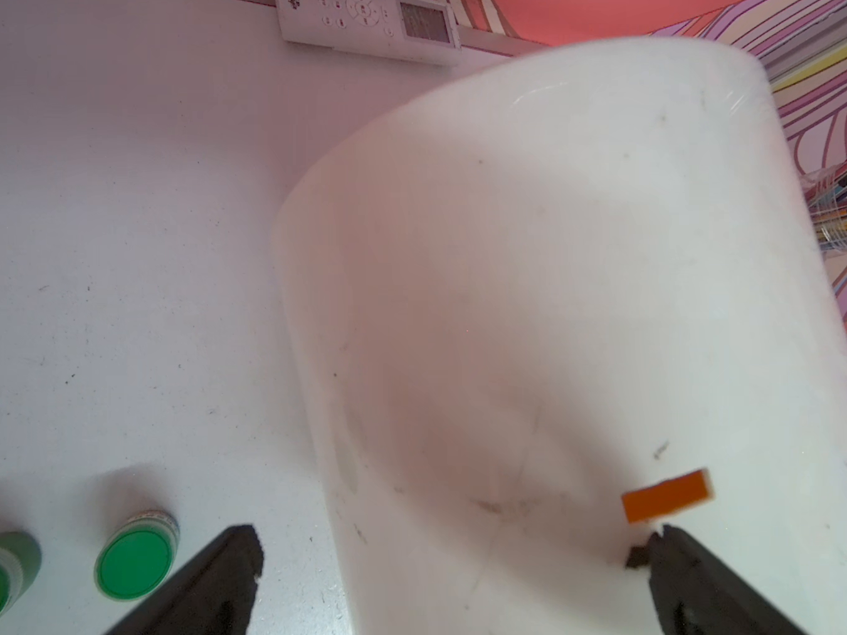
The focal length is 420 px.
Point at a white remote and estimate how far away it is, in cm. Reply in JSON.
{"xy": [337, 13], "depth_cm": 32.4}
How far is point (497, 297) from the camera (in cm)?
11.0
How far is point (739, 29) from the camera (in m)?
0.531
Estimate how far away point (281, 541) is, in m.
0.273
